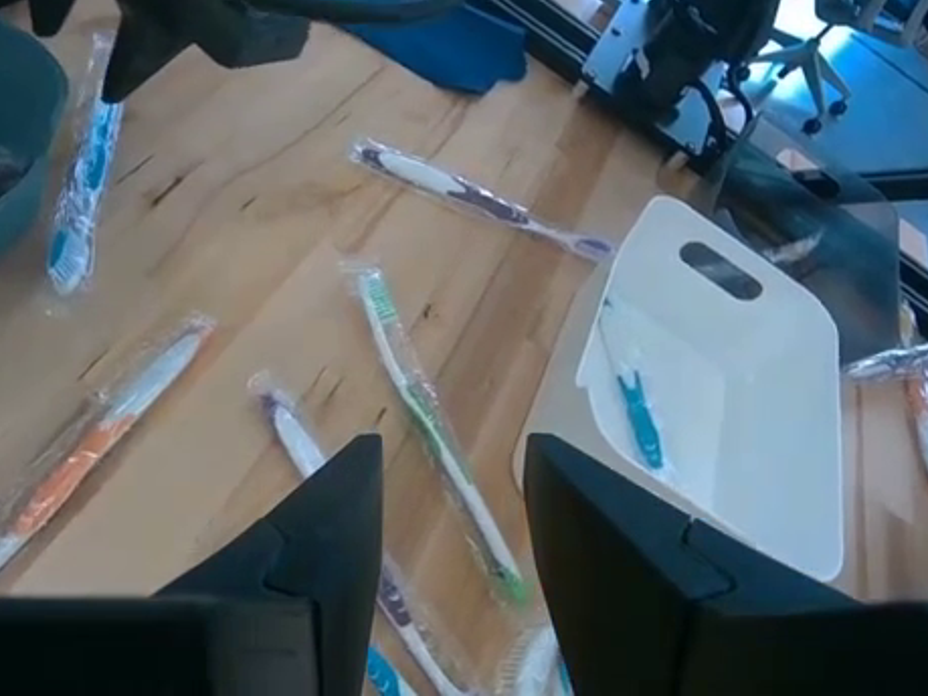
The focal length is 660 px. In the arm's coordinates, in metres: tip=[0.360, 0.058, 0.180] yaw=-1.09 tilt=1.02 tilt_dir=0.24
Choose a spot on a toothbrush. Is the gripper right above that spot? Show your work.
Toothbrush: at (370, 284)
Spot straight below the gripper: (255, 654)
Offset right in the image ≈ 0.037 m
Offset up in the image ≈ 0.189 m
Image right, in the arm's axes = (cos(yaw), sin(yaw)) = (cos(-1.09), sin(-1.09)) = (0.462, -0.887)
Image up, in the arm's axes = (-sin(yaw), cos(yaw)) = (0.887, 0.462)
Move = offset right × image right + offset up × image up = 0.037 × (0.462, -0.887) + 0.189 × (0.887, 0.462) = (0.185, 0.054) m
Target = tip + move = (0.360, 0.058) + (0.185, 0.054) = (0.545, 0.112) m
Length of the move = √(0.185² + 0.054²) = 0.193 m
Lined up (within 0.02 m)? 0.193 ≥ 0.02, so no
